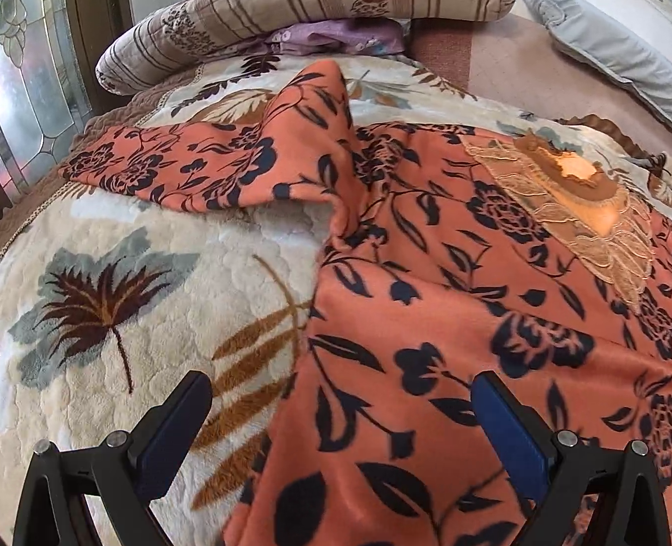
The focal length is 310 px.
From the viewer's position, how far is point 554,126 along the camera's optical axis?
0.376m

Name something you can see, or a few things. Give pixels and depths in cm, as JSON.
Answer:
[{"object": "leafy blanket", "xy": [107, 252], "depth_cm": 18.0}]

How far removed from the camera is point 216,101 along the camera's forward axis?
1.187 ft

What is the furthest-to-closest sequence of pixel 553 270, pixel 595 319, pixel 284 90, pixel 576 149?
pixel 576 149 → pixel 284 90 → pixel 553 270 → pixel 595 319

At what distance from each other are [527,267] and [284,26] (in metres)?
0.489

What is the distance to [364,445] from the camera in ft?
0.344

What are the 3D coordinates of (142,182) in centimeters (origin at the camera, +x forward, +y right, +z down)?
(22.6, -17.4, -8.3)

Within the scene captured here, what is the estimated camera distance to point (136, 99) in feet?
1.262

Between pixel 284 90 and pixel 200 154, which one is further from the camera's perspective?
pixel 200 154

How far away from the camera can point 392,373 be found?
0.127m

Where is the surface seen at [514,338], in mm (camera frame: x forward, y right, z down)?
(126, 86, 31)

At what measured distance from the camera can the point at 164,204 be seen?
0.684 ft

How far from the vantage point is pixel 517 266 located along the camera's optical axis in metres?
0.182

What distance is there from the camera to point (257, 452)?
102 mm

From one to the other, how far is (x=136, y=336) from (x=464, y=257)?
0.663ft

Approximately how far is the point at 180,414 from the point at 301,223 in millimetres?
145

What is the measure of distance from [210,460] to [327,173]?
0.493 ft

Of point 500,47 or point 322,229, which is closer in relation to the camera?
point 322,229
